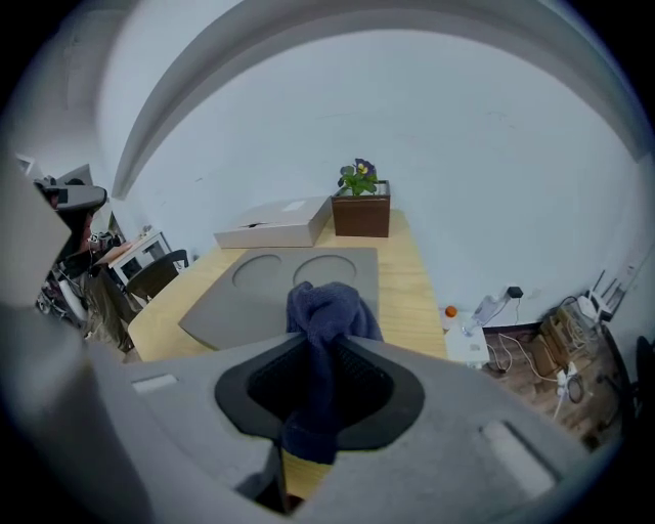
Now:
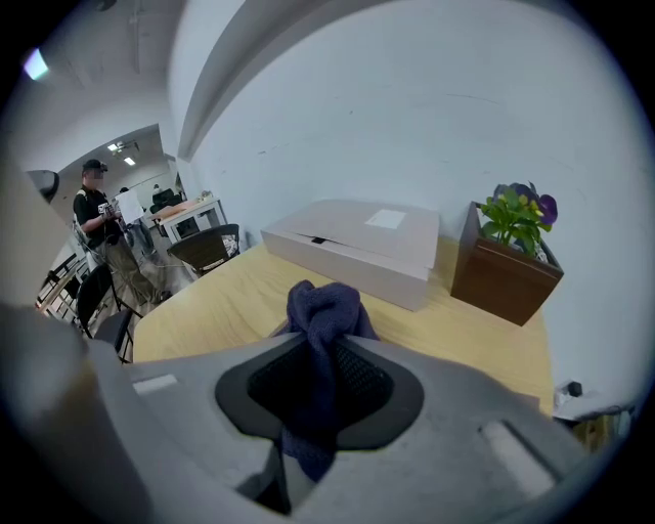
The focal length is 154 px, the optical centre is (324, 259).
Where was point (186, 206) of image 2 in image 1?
[131, 244]
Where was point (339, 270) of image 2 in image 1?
[267, 239]
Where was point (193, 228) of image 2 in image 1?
[136, 269]
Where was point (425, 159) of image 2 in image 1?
[313, 163]
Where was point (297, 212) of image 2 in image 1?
[236, 217]
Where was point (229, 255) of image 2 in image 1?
hidden
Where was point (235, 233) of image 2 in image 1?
[184, 258]
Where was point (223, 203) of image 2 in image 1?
[165, 234]
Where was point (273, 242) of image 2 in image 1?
[224, 238]
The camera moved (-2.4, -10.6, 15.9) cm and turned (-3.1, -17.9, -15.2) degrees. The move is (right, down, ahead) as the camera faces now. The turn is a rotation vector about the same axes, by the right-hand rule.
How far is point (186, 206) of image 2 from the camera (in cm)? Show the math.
In image 1: (131, 244)
Lens distortion: too large to triangulate
Depth ≈ 121.6 cm
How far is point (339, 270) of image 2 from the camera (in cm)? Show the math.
In image 1: (267, 239)
Lens distortion: small
Corrected for the turn = (267, 239) rotated by (3.1, 17.9, 15.2) degrees = (325, 224)
Disparity in y = 224 - 270 = -46 px
Pixels from centre = 224 - 259 = -35 px
Depth = (focal length · move down - pixels from centre · move ahead) / disparity = (154 · (-10.6) - (-35) · 15.9) / (-46) = (-1632.4 - (-556.5)) / (-46) = -1075.9 / (-46) = 23.4 cm
